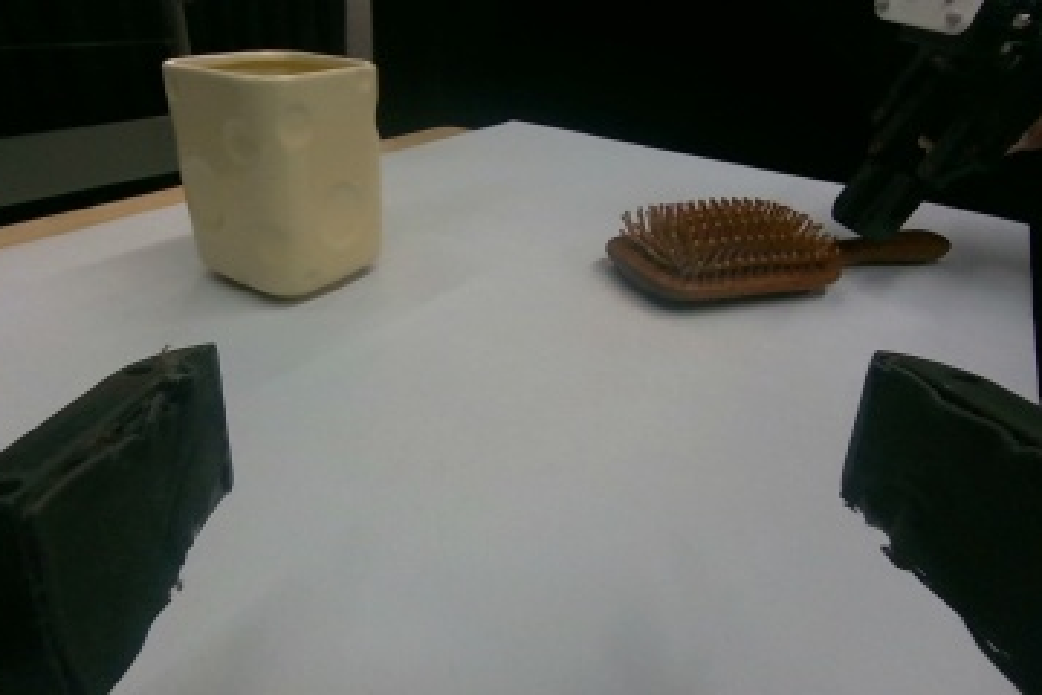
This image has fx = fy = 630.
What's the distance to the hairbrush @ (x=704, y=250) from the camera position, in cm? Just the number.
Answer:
34.4
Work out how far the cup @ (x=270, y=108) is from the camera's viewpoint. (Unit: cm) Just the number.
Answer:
27.2
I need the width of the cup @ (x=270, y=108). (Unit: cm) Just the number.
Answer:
9.6
